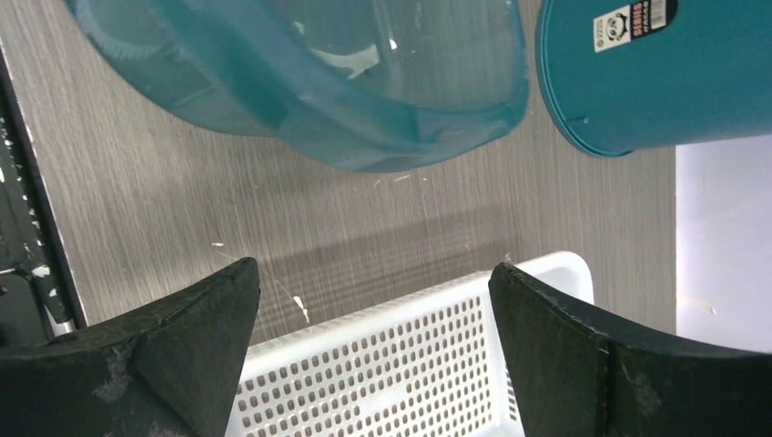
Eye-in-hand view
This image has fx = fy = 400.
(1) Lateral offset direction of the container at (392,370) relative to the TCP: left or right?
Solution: Right
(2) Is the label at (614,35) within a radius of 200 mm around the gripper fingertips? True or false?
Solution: False
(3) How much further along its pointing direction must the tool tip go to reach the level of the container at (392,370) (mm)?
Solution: 53 mm
